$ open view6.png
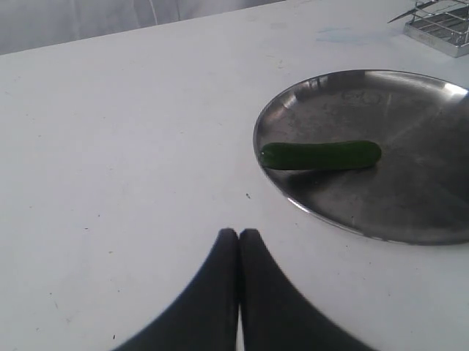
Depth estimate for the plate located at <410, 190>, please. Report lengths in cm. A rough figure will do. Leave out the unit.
30
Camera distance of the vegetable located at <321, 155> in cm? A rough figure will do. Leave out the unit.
32
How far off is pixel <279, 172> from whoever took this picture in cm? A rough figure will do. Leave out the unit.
33
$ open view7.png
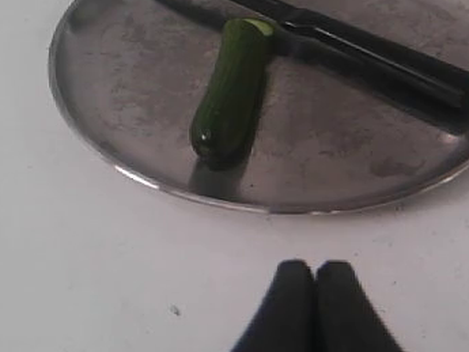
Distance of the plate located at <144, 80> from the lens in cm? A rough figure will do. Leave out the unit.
35
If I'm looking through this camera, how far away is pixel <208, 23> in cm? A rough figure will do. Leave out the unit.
38
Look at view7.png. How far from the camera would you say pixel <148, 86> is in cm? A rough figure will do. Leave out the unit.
35
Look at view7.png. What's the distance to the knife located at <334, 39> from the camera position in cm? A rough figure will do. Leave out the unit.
36
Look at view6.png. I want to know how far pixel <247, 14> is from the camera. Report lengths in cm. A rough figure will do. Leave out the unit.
71
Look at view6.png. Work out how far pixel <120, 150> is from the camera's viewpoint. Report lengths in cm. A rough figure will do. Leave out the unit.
38
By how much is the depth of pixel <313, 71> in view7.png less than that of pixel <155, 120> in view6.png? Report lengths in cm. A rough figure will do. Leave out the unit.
7
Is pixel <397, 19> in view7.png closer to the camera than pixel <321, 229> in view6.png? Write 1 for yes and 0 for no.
0
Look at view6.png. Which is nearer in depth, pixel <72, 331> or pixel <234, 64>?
pixel <72, 331>
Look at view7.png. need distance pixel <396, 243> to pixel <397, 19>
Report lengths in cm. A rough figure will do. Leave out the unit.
16
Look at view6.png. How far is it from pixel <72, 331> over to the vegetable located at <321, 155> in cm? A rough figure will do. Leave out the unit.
23
